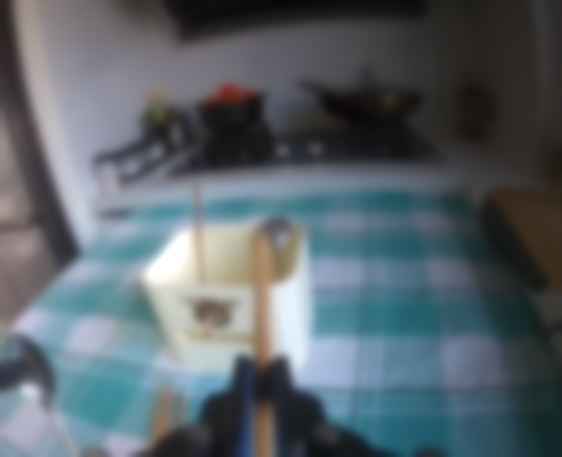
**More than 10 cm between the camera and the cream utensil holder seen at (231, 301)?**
yes

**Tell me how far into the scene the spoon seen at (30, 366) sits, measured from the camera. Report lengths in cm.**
approximately 19.3 cm

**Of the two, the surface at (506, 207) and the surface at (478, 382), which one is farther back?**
the surface at (506, 207)

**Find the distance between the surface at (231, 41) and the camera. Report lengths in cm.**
approximately 116.1 cm

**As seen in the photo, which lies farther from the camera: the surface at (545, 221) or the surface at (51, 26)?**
the surface at (51, 26)

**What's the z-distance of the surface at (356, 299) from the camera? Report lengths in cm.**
approximately 44.2 cm

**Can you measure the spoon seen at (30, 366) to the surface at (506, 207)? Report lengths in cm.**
approximately 66.7 cm

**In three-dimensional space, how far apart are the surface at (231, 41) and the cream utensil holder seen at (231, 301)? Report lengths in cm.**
approximately 117.6 cm

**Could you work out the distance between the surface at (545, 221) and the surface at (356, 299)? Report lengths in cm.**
approximately 34.3 cm

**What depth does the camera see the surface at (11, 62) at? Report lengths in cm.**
approximately 63.7 cm

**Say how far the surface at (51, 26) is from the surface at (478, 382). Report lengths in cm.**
approximately 123.6 cm

